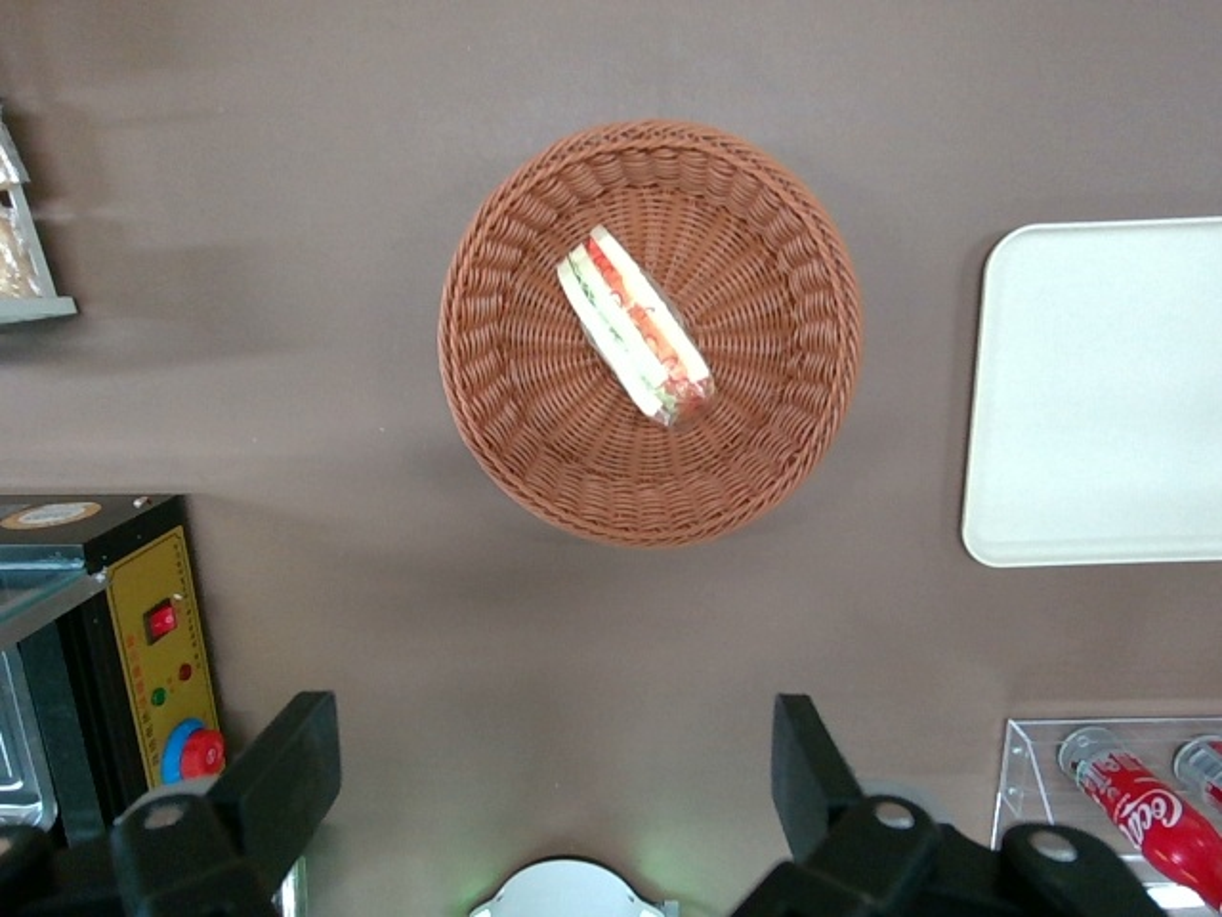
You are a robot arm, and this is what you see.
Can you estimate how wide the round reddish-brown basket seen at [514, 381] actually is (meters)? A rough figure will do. 0.29 m
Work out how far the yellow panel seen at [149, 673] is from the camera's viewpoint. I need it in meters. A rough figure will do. 0.55 m
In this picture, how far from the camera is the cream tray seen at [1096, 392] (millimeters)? 567 mm
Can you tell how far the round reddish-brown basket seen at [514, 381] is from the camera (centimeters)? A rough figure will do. 56 cm
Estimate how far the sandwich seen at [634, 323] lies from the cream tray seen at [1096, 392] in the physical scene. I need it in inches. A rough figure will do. 15 in
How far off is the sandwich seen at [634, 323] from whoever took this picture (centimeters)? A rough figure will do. 47 cm
